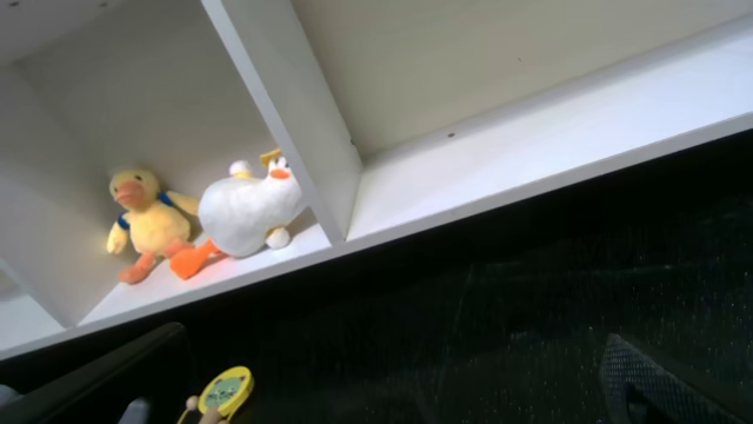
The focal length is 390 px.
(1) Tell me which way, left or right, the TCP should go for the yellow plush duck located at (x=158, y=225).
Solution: left
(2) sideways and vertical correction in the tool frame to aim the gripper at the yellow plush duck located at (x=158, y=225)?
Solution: 10.1 inches left and 5.8 inches down
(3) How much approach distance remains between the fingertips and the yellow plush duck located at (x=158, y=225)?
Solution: around 12.2 inches
